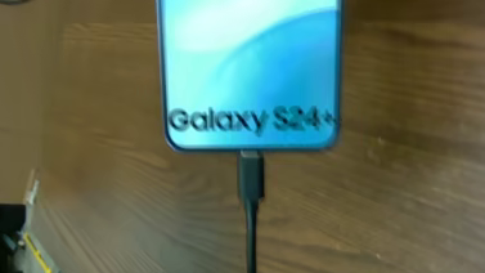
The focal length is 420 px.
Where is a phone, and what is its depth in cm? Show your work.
Pixel: (250, 31)
Edge pixels: (160, 46), (340, 46)
Apparent size = 340 - 160 = 180 px
Actual size ≈ 7.4 cm
Depth = focal length · actual size / apparent size = 420 · 7.4 / 180 = 17.3 cm
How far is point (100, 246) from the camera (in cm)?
61.9
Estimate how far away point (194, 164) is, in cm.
45.9
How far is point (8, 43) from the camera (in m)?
0.77
